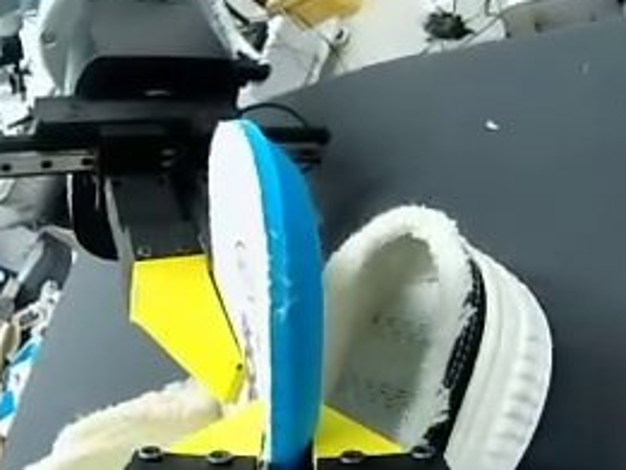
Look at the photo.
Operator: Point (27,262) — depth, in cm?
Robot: 149.6 cm
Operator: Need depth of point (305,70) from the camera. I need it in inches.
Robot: 71.9 in
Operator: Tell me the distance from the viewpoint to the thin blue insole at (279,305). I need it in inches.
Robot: 3.4 in
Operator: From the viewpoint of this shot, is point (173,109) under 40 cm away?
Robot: Yes
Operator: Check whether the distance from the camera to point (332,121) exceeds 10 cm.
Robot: Yes
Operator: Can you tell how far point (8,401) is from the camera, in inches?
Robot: 45.3 in
